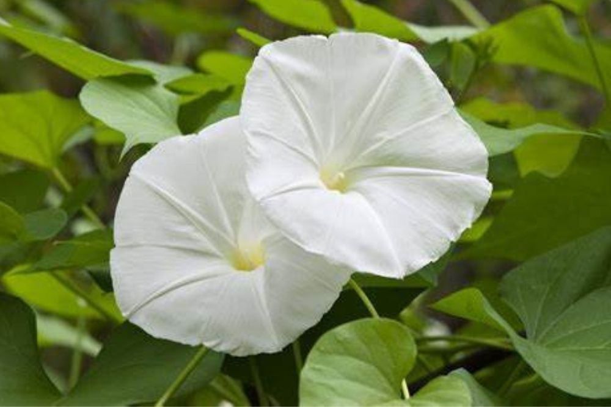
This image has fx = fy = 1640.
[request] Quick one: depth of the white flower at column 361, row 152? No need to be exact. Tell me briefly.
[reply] Close to 623 millimetres.
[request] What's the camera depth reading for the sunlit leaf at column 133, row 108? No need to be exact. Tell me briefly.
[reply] 696 millimetres.
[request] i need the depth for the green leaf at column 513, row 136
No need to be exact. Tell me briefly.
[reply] Around 670 millimetres.
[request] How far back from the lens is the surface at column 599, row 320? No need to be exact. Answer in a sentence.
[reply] I'd estimate 649 millimetres.
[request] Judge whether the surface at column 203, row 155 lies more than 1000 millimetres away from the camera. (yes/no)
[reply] No
